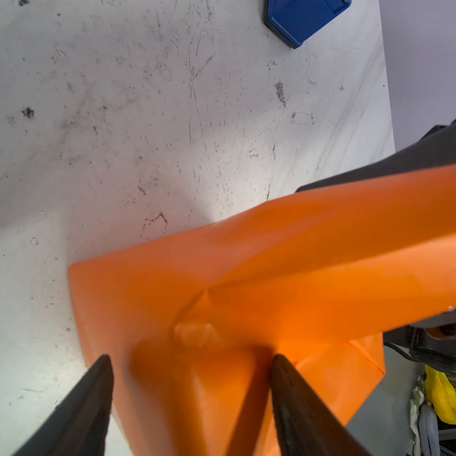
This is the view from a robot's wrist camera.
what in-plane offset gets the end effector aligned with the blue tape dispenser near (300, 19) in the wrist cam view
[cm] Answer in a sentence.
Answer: To line the gripper up with the blue tape dispenser near (300, 19), it should move 11.5 centimeters to the right and 14.6 centimeters up.
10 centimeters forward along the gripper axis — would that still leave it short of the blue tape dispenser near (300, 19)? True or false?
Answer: true
